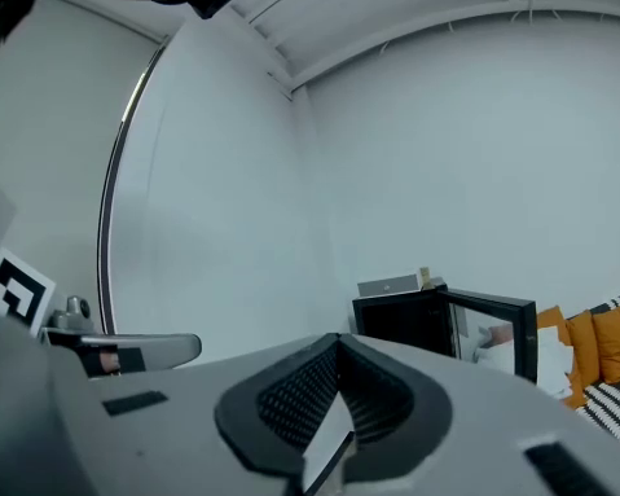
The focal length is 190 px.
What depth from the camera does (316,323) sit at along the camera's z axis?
1074 mm

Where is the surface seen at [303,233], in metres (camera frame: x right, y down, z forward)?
(-0.040, -0.087, 1.187)

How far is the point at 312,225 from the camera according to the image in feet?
4.143

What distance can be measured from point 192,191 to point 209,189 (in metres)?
0.074

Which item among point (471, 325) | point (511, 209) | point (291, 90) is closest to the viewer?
point (471, 325)

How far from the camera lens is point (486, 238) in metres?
0.724

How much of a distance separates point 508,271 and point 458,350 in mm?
541

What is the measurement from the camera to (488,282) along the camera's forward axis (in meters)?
0.710

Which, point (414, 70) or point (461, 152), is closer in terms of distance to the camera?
point (461, 152)

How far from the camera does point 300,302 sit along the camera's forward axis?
1.020 metres

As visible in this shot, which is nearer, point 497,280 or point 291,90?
point 497,280

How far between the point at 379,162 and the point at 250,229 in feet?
2.720

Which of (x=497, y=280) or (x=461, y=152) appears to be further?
(x=461, y=152)

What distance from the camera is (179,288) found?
0.579m

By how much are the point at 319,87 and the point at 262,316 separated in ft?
5.739

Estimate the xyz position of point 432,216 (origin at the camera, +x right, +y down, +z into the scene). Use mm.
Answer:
(638, -162, 883)

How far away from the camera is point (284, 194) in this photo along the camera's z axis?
112.6 cm

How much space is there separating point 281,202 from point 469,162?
105.8 centimetres

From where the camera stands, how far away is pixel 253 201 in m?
0.923

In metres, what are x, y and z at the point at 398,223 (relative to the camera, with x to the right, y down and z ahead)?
(0.481, -0.136, 0.992)

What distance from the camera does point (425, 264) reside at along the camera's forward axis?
0.902 m

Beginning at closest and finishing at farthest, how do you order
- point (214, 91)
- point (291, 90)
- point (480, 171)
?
point (480, 171) < point (214, 91) < point (291, 90)

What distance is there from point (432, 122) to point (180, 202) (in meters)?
1.315
